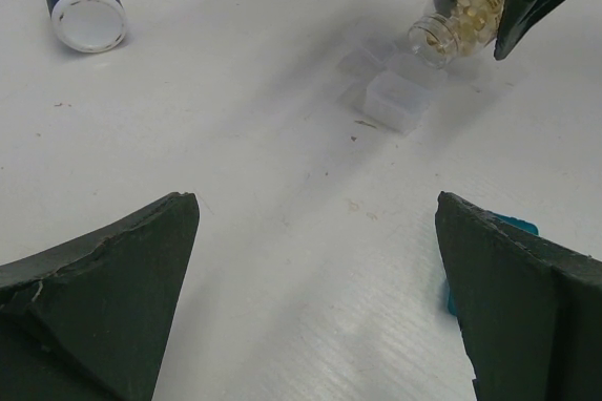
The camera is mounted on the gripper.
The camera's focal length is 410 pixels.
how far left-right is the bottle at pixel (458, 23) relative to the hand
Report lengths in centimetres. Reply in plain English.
My estimate is 9.1 centimeters right.
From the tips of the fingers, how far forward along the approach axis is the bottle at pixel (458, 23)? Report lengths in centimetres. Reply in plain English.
15.1 centimeters forward.
